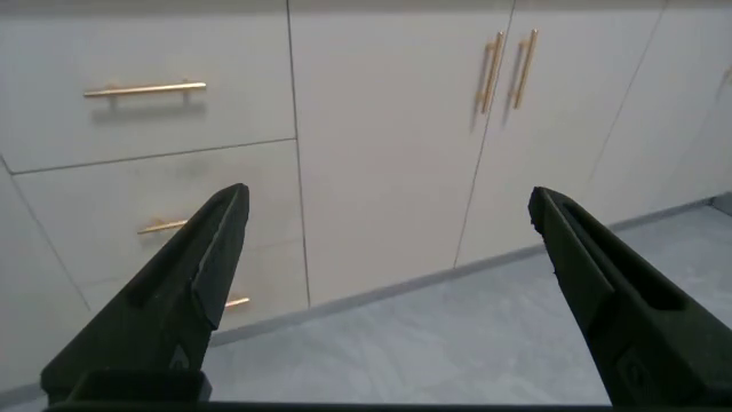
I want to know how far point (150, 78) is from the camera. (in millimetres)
496
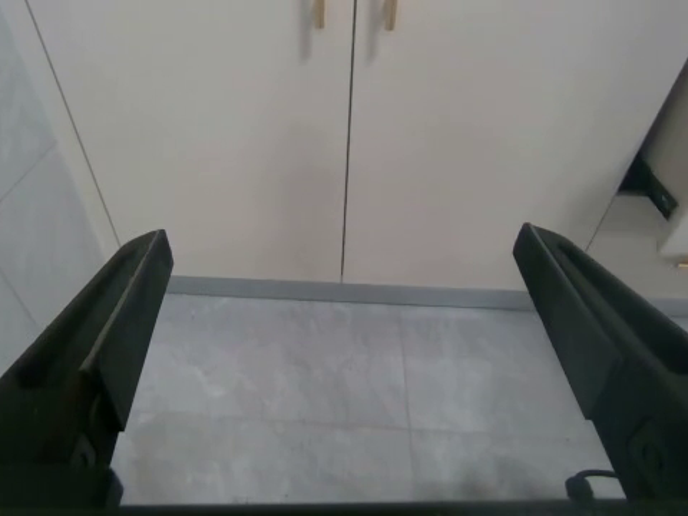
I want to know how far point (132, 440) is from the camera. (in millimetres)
742
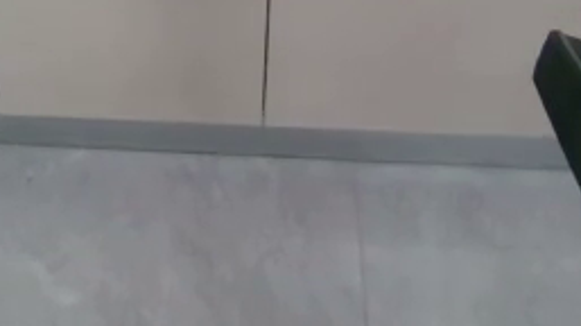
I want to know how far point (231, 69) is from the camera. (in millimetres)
797
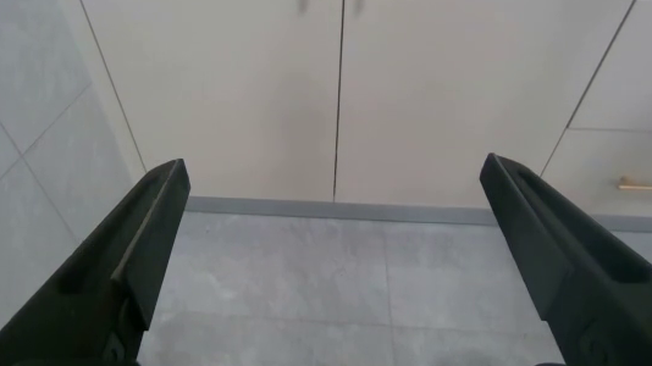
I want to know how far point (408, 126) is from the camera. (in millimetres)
719
